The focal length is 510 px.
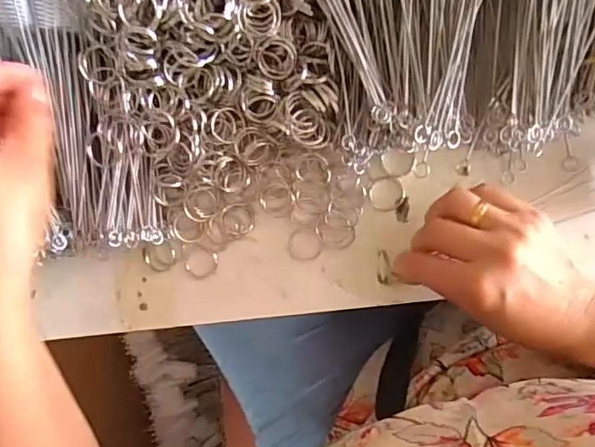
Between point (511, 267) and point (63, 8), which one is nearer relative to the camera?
point (511, 267)

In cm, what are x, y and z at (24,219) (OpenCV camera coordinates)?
(-14.1, -0.2, 26.6)

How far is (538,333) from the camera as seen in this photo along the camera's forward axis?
286 mm

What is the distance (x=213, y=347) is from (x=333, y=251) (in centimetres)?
16.5

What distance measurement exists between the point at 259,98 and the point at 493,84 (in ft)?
0.501

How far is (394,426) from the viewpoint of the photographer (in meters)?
0.273

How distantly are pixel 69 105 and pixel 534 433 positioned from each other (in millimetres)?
348

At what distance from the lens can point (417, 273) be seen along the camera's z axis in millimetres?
320

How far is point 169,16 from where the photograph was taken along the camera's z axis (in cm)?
33.6

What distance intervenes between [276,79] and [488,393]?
23.8 centimetres

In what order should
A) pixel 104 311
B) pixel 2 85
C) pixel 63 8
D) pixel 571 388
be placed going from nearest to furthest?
pixel 571 388 → pixel 2 85 → pixel 63 8 → pixel 104 311

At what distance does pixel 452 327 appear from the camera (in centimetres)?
39.9

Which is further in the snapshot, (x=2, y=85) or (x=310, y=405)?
(x=310, y=405)

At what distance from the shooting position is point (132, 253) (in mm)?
392

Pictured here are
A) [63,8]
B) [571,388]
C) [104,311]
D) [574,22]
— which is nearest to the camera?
[571,388]

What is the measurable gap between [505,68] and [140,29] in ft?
0.770

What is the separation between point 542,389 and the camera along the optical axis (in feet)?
0.857

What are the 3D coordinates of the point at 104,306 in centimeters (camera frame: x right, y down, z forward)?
(-14.9, 6.5, 39.5)

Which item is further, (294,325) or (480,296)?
(294,325)

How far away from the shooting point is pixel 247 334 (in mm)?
432

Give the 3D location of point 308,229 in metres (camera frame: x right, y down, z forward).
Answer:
(0.008, 0.005, 0.373)

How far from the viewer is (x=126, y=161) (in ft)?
1.194

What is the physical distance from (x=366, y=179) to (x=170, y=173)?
143 millimetres
